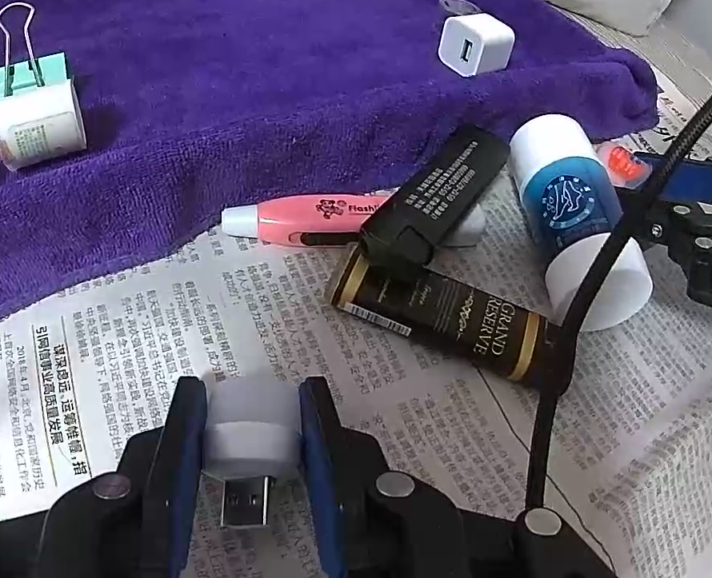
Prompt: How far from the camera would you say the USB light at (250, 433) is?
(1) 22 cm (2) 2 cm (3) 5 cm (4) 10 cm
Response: 4

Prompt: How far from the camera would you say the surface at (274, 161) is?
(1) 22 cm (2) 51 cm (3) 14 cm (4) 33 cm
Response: 3

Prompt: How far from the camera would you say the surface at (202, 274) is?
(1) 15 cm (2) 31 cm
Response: 1

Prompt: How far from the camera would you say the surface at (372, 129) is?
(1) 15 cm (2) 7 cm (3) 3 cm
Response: 1

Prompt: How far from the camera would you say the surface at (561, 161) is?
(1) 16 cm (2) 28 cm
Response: 1

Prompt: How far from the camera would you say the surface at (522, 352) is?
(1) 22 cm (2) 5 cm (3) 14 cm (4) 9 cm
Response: 3

